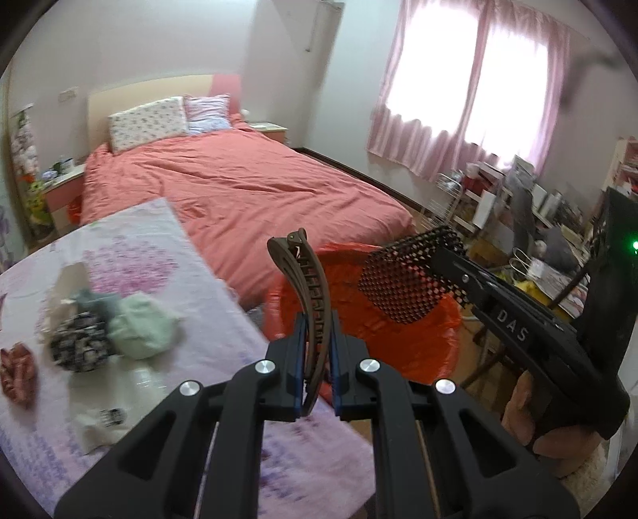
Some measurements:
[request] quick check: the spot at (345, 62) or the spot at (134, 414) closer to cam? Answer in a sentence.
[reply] The closer one is the spot at (134, 414).
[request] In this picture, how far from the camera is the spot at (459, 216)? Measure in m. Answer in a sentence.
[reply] Its depth is about 1.78 metres.
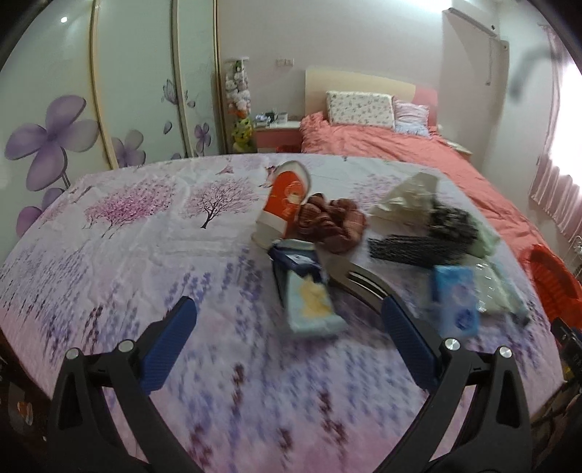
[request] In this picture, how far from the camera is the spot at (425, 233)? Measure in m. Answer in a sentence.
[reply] Its depth is about 0.28 metres.
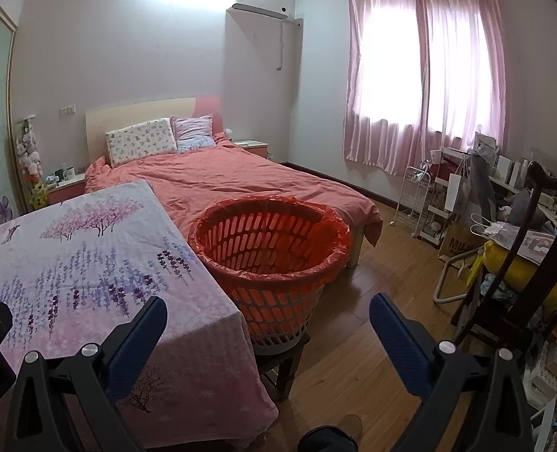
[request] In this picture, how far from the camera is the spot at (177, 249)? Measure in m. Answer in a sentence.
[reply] Its depth is about 0.34 metres.
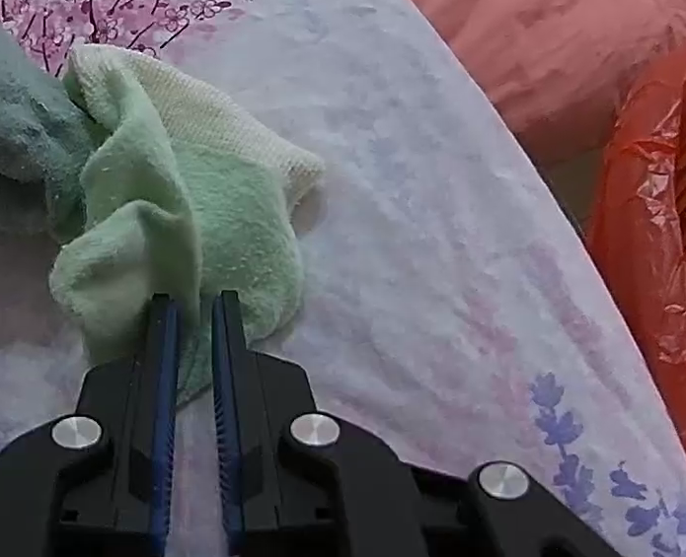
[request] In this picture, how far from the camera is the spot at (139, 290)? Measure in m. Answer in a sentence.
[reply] Its depth is about 0.11 metres.
